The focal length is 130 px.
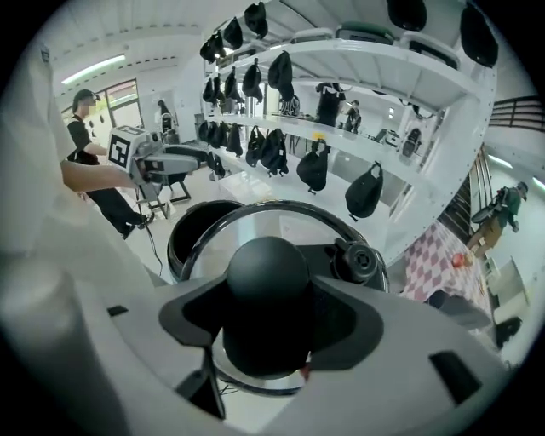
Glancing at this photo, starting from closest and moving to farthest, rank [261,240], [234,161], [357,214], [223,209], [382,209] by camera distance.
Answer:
[261,240] → [223,209] → [357,214] → [382,209] → [234,161]

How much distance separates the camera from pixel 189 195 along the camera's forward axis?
1671 mm

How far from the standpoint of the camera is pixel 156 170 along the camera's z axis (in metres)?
0.185

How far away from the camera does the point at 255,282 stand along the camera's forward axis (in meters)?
0.089

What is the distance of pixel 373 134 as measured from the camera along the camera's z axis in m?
3.312

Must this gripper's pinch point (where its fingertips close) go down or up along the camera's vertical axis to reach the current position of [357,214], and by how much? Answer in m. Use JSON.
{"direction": "up", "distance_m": 0.053}

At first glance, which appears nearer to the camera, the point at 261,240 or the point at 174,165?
the point at 261,240

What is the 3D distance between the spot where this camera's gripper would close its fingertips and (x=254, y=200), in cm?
138.2

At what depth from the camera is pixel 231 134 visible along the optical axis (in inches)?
34.49

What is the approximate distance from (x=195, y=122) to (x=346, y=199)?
15.031 feet

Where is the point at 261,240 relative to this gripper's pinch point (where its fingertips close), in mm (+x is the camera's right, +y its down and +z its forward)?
(0, -32, -6)

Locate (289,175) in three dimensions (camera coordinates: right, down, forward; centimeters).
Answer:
(14.9, -30.1, 97.6)

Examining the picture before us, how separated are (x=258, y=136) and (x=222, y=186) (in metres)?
1.032

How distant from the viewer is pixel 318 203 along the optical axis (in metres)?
0.770

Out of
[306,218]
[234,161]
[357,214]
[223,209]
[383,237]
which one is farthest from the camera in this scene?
[234,161]

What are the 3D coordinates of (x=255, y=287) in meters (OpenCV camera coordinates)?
(-0.012, 0.054, 0.087)

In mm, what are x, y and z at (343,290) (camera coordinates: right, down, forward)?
(45, 48, 67)

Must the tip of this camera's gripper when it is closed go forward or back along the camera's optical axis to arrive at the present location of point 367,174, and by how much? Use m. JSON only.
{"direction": "forward", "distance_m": 0.309}

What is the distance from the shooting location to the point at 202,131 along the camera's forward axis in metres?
1.173

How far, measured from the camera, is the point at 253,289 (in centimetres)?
8.7

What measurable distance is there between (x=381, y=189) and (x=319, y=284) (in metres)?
0.526

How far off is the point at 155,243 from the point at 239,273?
1700mm

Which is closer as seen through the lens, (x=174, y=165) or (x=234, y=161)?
(x=174, y=165)

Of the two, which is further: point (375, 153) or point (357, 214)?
point (357, 214)

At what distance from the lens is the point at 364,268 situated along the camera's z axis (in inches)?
4.23

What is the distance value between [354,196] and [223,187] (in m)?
1.530

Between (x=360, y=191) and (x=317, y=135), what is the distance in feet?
1.034
